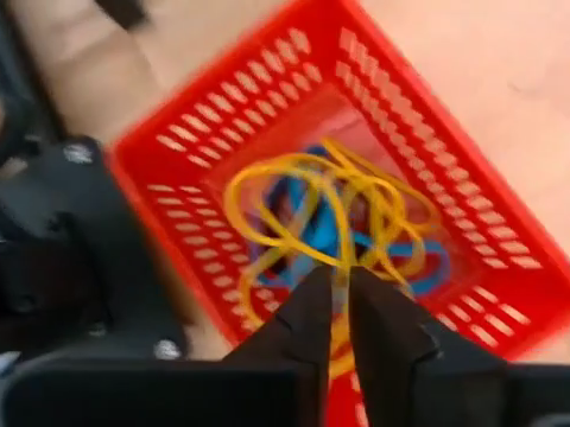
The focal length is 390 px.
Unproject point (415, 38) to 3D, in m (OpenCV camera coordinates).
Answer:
(0.066, -0.089, 0.192)

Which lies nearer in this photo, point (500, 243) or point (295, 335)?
point (295, 335)

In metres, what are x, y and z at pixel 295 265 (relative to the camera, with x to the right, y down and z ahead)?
(0.004, 0.022, 0.166)

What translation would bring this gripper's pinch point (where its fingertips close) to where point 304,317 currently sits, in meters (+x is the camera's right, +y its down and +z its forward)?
(-0.011, 0.000, -0.036)

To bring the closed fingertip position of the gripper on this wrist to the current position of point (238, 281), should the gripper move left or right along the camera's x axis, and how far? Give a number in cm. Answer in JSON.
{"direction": "left", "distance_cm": 3.6}

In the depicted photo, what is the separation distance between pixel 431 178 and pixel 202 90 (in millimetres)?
105

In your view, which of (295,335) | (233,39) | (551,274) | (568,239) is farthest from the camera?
(233,39)

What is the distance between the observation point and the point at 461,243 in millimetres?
180

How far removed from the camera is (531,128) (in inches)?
7.07

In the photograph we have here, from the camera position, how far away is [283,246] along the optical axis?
6.52 inches

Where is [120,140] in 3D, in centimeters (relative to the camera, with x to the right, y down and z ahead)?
(-6.5, -2.9, 15.6)

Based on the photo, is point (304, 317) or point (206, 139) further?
point (206, 139)

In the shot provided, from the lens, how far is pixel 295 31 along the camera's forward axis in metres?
0.156

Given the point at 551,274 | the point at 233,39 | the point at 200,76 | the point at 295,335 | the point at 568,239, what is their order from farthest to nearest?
the point at 233,39 → the point at 568,239 → the point at 200,76 → the point at 551,274 → the point at 295,335

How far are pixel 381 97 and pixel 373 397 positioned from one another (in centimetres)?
12.1

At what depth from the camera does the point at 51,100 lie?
22.5cm

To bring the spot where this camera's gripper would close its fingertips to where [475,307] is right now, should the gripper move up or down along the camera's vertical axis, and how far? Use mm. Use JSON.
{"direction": "down", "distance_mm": 21}

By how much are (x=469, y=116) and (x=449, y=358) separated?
16.0 cm

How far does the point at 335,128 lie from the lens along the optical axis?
0.641ft

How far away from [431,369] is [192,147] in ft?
0.502

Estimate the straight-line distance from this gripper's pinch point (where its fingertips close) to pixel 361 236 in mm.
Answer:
60

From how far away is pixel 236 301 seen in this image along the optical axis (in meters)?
0.161

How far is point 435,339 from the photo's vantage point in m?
0.064

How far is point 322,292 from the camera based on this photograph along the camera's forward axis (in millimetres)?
86

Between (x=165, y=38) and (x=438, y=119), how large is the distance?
160 mm

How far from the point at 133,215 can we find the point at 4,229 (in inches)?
2.01

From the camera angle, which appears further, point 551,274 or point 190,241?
point 190,241
